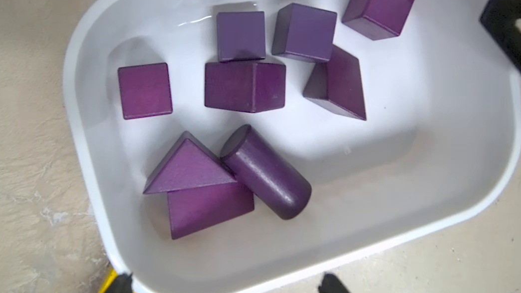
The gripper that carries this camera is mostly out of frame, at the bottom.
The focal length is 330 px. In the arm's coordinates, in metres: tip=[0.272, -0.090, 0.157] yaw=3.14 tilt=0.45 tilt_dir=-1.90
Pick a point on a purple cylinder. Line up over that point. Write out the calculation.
Purple cylinder: pixel (258, 167)
Going straight down, the gripper lands at: (200, 180)
Offset right in the picture ≈ 0.036 m
Offset up in the picture ≈ 0.006 m
Picture right, in the arm's axes = (cos(yaw), sin(yaw)) = (cos(3.14), sin(3.14)) = (-1.000, 0.002)
Picture up, in the arm's axes = (-sin(yaw), cos(yaw)) = (-0.002, -1.000)
Move = offset right × picture right + offset up × picture up = 0.036 × (-1.000, 0.002) + 0.006 × (-0.002, -1.000) = (-0.036, -0.006) m
New position = tip + move = (0.272, -0.090) + (-0.036, -0.006) = (0.236, -0.096) m
Distance to move = √((-0.036)² + (-0.006)²) = 0.036 m
Lined up already (within 0.02 m)? 0.036 ≥ 0.02, so no
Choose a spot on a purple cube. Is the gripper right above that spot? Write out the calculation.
Purple cube: pixel (305, 30)
Going straight down, the gripper lands at: (200, 180)
Offset right in the picture ≈ 0.066 m
Offset up in the picture ≈ 0.086 m
Picture right, in the arm's axes = (cos(yaw), sin(yaw)) = (cos(3.14), sin(3.14)) = (-1.000, 0.002)
Picture up, in the arm's axes = (-sin(yaw), cos(yaw)) = (-0.002, -1.000)
Move = offset right × picture right + offset up × picture up = 0.066 × (-1.000, 0.002) + 0.086 × (-0.002, -1.000) = (-0.066, -0.086) m
New position = tip + move = (0.272, -0.090) + (-0.066, -0.086) = (0.206, -0.176) m
Distance to move = √((-0.066)² + (-0.086)²) = 0.108 m
Lined up (within 0.02 m)? 0.108 ≥ 0.02, so no
